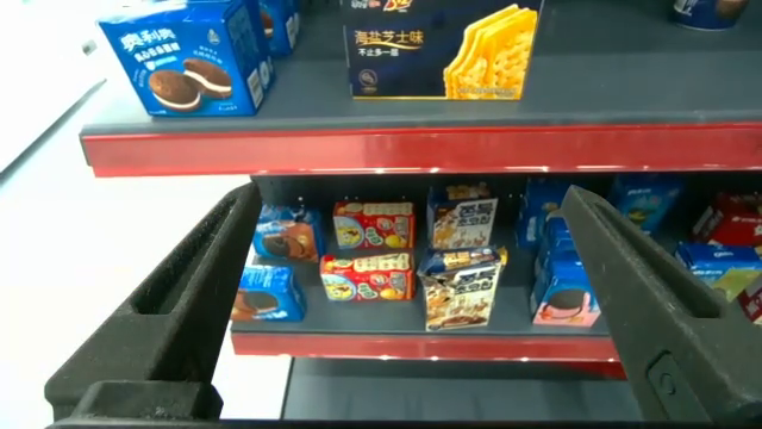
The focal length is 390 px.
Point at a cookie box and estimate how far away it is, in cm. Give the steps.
Location: (185, 60)
Edges: (119, 60), (261, 57)
Apparent size = √((261 - 119)² + (60 - 57)²) = 142 px
Physical size ≈ 11.9 cm
Depth = focal length · physical size / apparent size = 390 · 11.9 / 142 = 32.7 cm
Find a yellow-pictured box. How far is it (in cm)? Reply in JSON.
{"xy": [447, 48], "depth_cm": 32.5}
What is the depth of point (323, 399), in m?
0.863
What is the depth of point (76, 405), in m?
0.062
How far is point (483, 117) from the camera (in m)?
0.338
